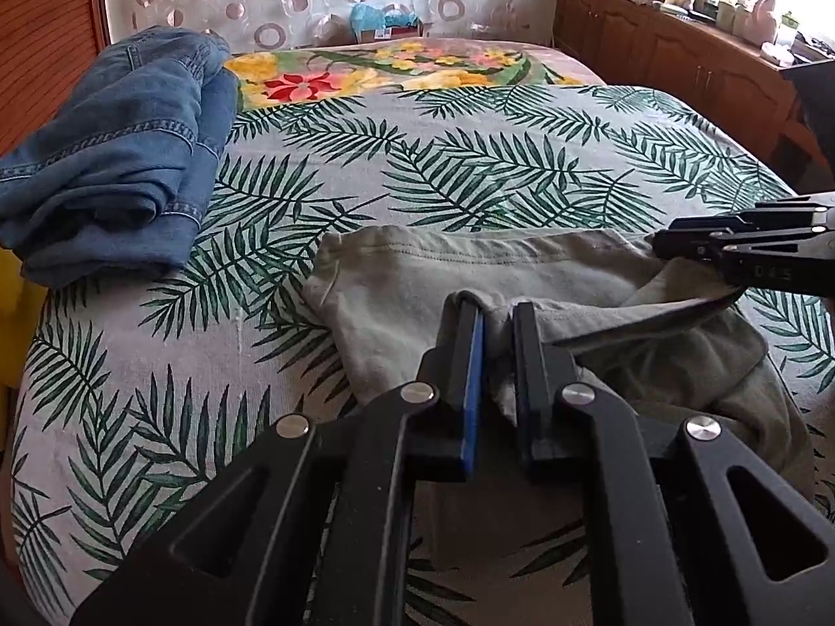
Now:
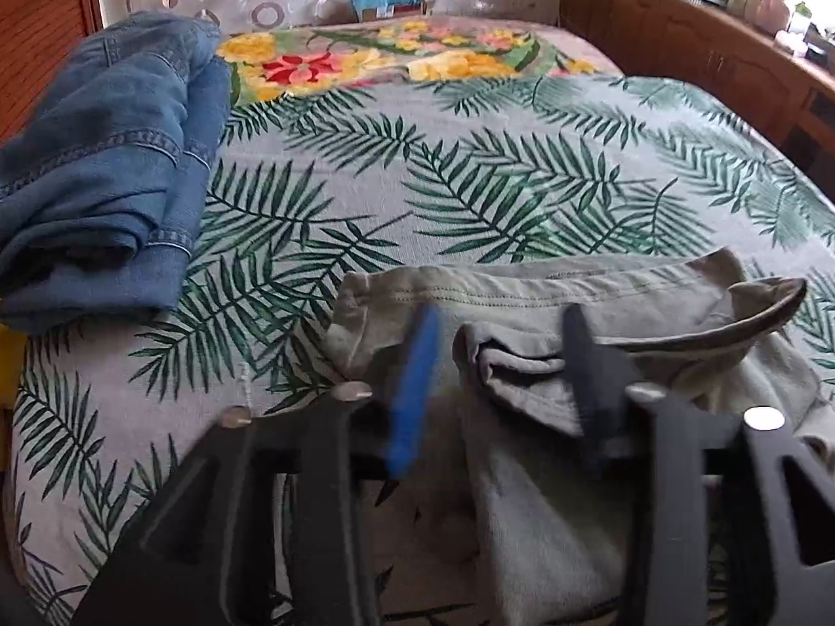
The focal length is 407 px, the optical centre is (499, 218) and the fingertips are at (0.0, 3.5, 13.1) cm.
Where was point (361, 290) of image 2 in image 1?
[335, 246]
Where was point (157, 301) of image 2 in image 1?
[169, 256]
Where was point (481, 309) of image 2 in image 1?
[432, 262]
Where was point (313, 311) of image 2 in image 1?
[300, 268]
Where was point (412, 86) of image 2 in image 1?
[397, 95]
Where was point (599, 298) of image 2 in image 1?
[540, 260]
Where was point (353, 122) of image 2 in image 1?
[343, 124]
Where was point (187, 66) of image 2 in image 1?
[202, 72]
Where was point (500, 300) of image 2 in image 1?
[450, 256]
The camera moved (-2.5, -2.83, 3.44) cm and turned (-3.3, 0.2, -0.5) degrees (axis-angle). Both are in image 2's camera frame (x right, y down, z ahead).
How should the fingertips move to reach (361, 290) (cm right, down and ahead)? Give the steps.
In image 1: (335, 246)
Lens distortion: small
Corrected for the turn = (335, 246) rotated by (3.3, -0.2, 0.5) degrees = (334, 221)
Disparity in y = 221 − 290 = -69 px
Pixels from centre = 221 − 218 = 3 px
Depth = (focal length × move down − pixels from centre × move ahead) / disparity = (407 × (-2.83) − 3 × 3.44) / (-69) = (-1151.81 − 10.32) / (-69) = -1162.13 / (-69) = 16.8 cm
Right of the camera ≈ -6.0 cm
Down from the camera ≈ 3.1 cm
Offset = (right, down, depth) − fingertips = (-6.0, 3.1, 16.8) − (0.0, 3.5, 13.1) = (-6.0, -0.4, 3.7) cm
Is that point where the fingertips would close? no
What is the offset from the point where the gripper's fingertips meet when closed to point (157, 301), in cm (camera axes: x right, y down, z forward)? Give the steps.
In image 1: (169, 256)
Lens distortion: too large to triangulate
Depth ≈ 13.7 cm
Right of the camera ≈ -16.1 cm
Down from the camera ≈ 3.9 cm
Offset = (right, down, depth) − fingertips = (-16.1, 3.9, 13.7) − (0.0, 3.5, 13.1) = (-16.1, 0.4, 0.6) cm
Is that point where the fingertips would close? no
